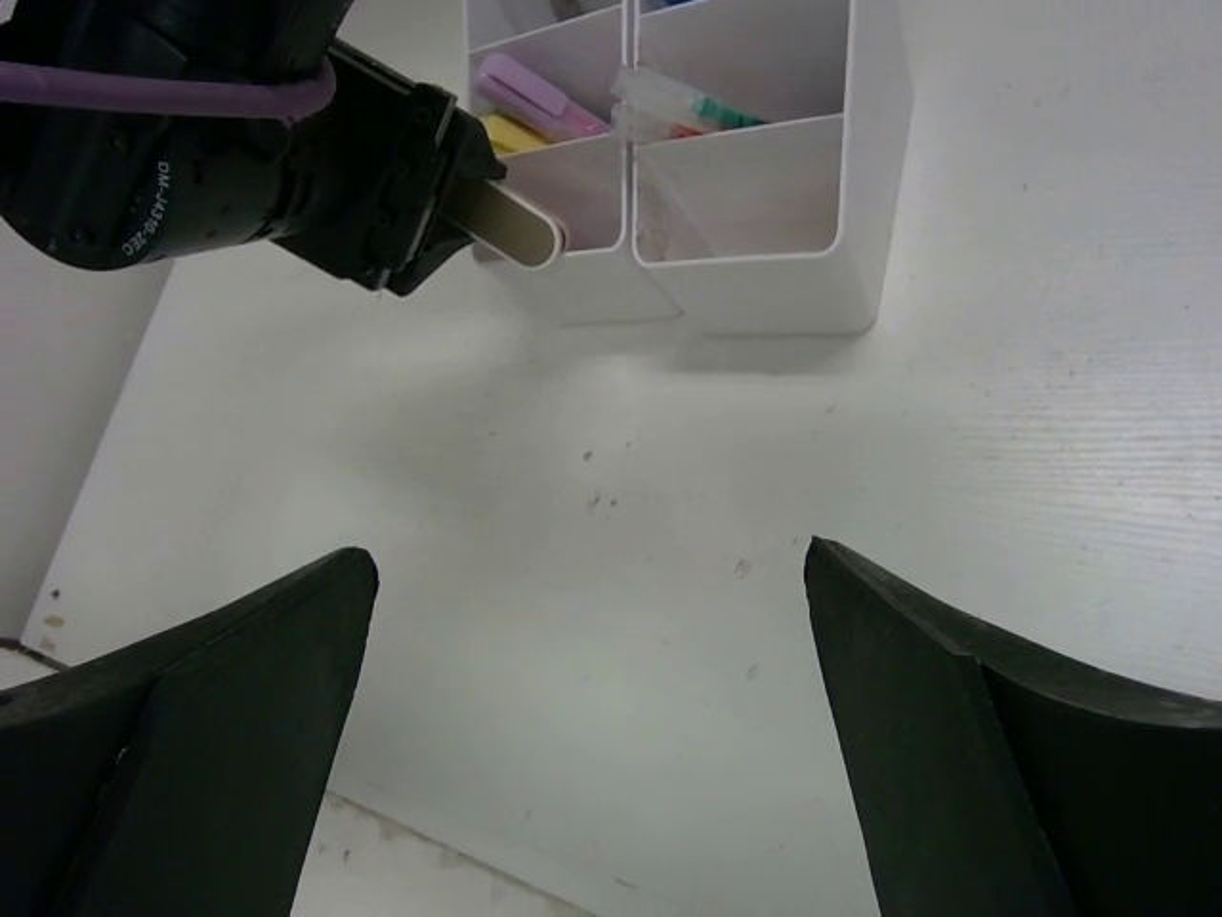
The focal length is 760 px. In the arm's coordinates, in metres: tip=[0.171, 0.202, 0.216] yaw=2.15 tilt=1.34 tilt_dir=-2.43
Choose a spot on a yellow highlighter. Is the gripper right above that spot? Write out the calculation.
Yellow highlighter: pixel (510, 138)
Spot straight below the gripper: (845, 685)
Error right in the image ≈ -0.105 m
Error up in the image ≈ 0.262 m
Image right, in the arm's axes = (cos(yaw), sin(yaw)) = (cos(2.15), sin(2.15)) = (-0.547, 0.837)
Image up, in the arm's axes = (-sin(yaw), cos(yaw)) = (-0.837, -0.547)
Move = error right · image right + error up · image up = -0.105 · (-0.547, 0.837) + 0.262 · (-0.837, -0.547) = (-0.162, -0.231) m
Target = tip + move = (0.171, 0.202) + (-0.162, -0.231) = (0.009, -0.029) m
Distance to move = √((-0.162)² + (-0.231)²) = 0.282 m
Lined up (within 0.02 m)? 0.282 ≥ 0.02, so no
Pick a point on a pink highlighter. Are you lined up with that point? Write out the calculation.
Pink highlighter: pixel (520, 94)
Spot straight below the gripper: (845, 685)
Error right in the image ≈ -0.090 m
Error up in the image ≈ 0.272 m
Image right, in the arm's axes = (cos(yaw), sin(yaw)) = (cos(2.15), sin(2.15)) = (-0.547, 0.837)
Image up, in the arm's axes = (-sin(yaw), cos(yaw)) = (-0.837, -0.547)
Move = error right · image right + error up · image up = -0.090 · (-0.547, 0.837) + 0.272 · (-0.837, -0.547) = (-0.178, -0.224) m
Target = tip + move = (0.171, 0.202) + (-0.178, -0.224) = (-0.007, -0.022) m
Distance to move = √((-0.178)² + (-0.224)²) = 0.286 m
Lined up (within 0.02 m)? 0.286 ≥ 0.02, so no
